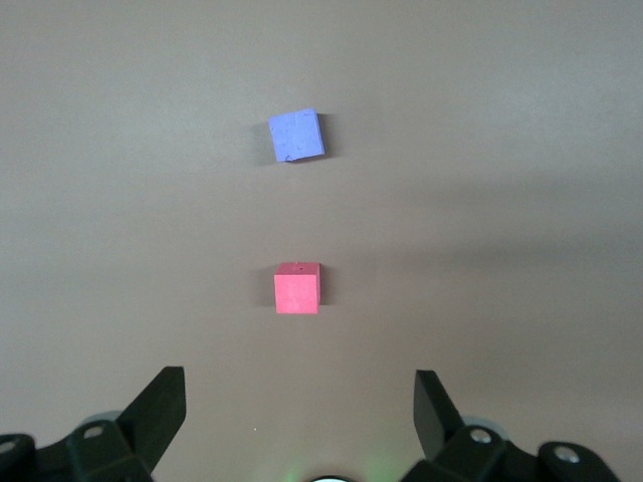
Out of the spot at pixel (x=329, y=124) and the spot at pixel (x=182, y=413), the one further from the camera is the spot at pixel (x=329, y=124).
From where the picture was taken, the spot at pixel (x=246, y=88) is about 55.2 centimeters away.
The camera is separated from the spot at pixel (x=28, y=423) by 70.3 centimeters.
The spot at pixel (x=452, y=421) lies at roughly 11.5 centimeters from the camera.
Seen from the camera, the spot at pixel (x=399, y=145) lies at a depth of 55.8 centimeters.
The spot at pixel (x=191, y=216) has a depth from the camera of 59.9 centimeters.
The spot at pixel (x=452, y=421) lies at a distance from the spot at pixel (x=399, y=145) of about 48.9 centimeters.
